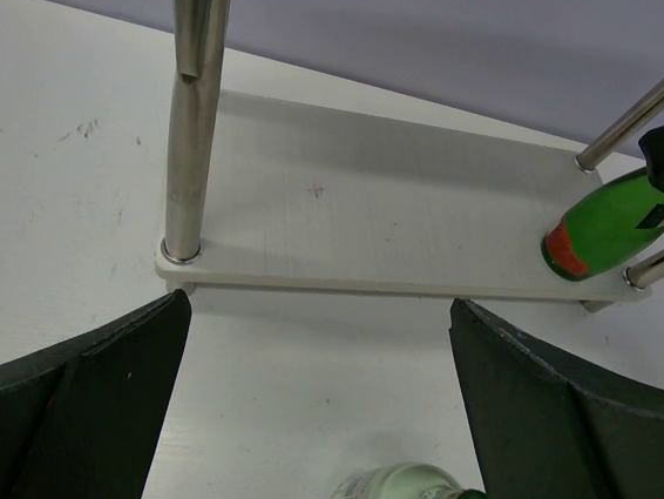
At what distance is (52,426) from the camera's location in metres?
0.079

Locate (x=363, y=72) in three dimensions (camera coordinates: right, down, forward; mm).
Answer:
(40, -230, 596)

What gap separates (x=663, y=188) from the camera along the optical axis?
0.318m

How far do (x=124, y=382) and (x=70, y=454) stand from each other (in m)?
0.022

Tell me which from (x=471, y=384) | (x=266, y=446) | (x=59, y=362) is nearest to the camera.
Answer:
(x=59, y=362)

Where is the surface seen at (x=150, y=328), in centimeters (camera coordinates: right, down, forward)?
(-4.8, 2.1, 12.0)

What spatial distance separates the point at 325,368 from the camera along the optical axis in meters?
0.403

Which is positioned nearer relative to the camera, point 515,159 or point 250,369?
point 250,369

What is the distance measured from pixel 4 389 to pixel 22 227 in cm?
37.8

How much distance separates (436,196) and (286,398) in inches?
9.41

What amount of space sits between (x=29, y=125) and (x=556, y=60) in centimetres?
60.3

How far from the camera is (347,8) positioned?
522mm

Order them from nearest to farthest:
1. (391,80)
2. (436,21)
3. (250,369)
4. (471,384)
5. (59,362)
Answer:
1. (59,362)
2. (471,384)
3. (250,369)
4. (436,21)
5. (391,80)

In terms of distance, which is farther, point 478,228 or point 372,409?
point 478,228

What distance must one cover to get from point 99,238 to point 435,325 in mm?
324

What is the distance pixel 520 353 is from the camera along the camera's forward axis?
9.5cm

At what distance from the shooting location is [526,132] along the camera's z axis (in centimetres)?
66.7

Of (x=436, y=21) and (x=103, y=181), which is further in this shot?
(x=436, y=21)

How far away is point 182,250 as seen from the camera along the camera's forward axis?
0.331 metres

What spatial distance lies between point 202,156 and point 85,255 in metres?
0.203

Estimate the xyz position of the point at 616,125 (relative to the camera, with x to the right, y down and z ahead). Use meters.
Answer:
(0.322, -0.141, 0.512)

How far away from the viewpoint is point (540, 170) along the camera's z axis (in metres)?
0.528

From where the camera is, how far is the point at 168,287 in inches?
15.32
